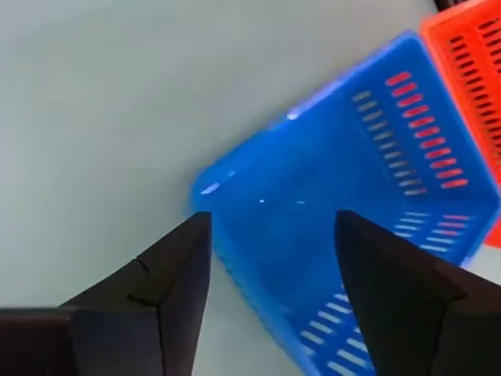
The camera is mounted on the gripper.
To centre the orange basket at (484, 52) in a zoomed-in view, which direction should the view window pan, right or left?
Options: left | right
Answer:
right
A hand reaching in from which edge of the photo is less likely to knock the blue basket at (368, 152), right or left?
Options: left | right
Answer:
left
